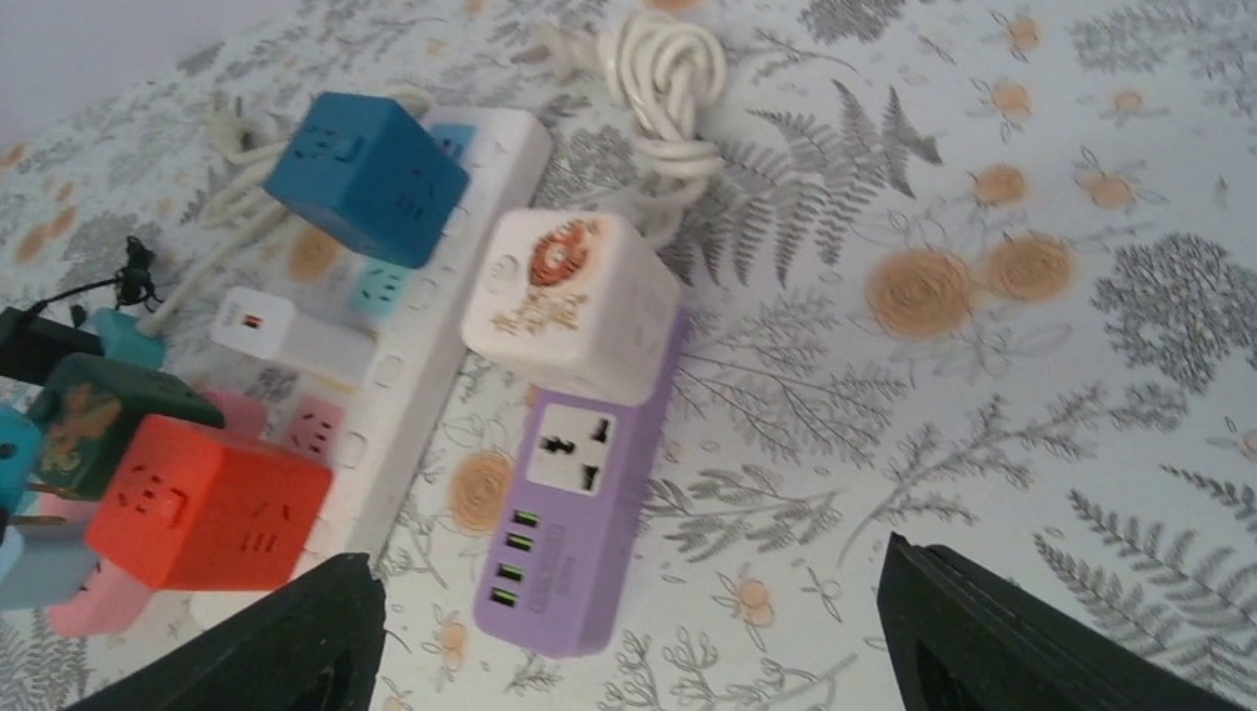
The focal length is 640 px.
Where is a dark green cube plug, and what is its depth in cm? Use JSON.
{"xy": [94, 403], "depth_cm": 29.6}
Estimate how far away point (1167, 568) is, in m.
0.202
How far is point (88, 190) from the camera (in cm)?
56.1
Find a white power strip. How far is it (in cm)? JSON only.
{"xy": [399, 302], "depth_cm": 32.6}
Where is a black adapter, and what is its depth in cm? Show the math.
Location: (37, 339)
Opposite edges: (37, 384), (55, 322)
Span in pixels = sqrt((55 - 37)**2 + (384 - 322)**2) = 65 px
Physical span ~ 4.0 cm
Depth = focal length * physical span / span in pixels = 640 * 4.0 / 65 = 39.4 cm
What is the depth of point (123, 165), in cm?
55.2
